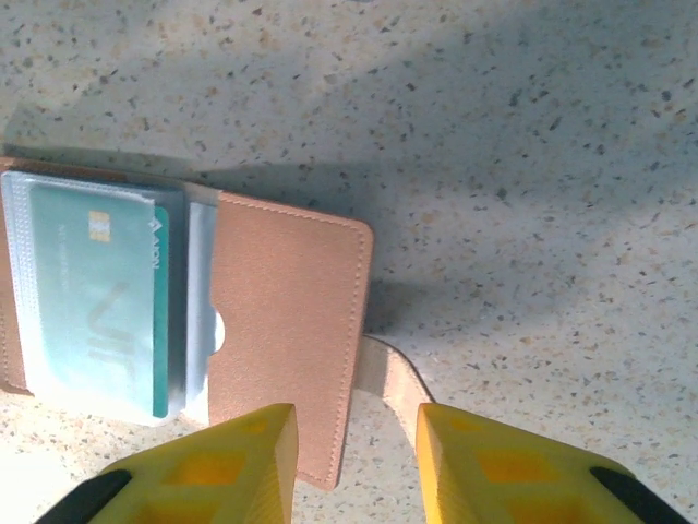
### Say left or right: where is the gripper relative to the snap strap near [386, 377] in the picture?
left

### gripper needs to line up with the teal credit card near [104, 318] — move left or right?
left

